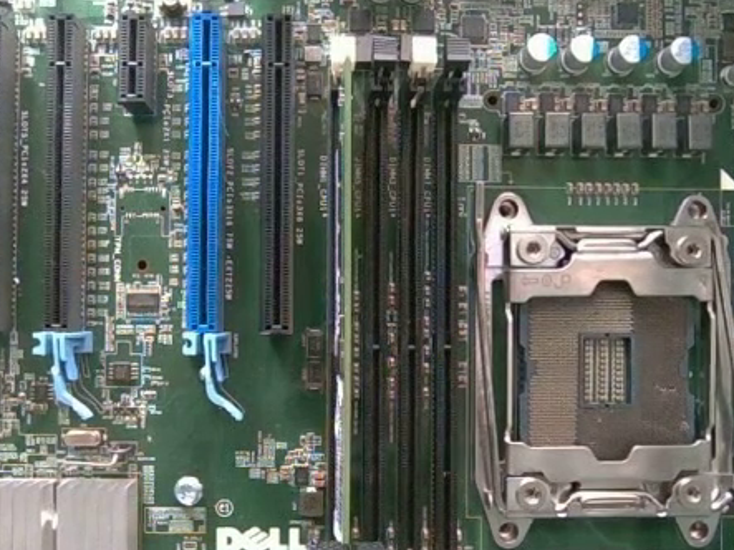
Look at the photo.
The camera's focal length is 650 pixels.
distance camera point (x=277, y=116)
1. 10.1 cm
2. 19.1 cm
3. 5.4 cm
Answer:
2. 19.1 cm
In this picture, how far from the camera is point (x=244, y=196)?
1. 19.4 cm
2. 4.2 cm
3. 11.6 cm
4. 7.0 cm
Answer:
1. 19.4 cm
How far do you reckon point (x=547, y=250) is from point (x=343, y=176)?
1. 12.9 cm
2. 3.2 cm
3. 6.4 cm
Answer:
3. 6.4 cm
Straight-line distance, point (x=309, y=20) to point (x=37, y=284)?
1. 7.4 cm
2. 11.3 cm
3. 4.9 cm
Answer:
2. 11.3 cm
